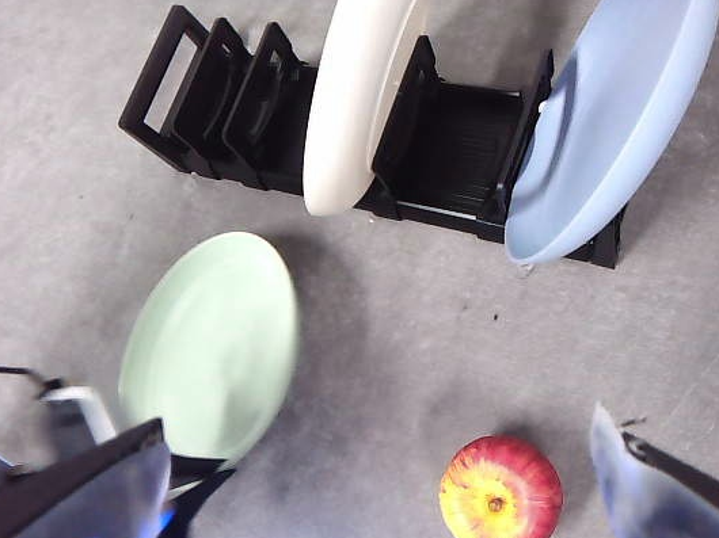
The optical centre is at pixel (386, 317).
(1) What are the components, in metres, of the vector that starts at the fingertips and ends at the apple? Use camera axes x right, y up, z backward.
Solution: (0.065, -0.074, -0.214)
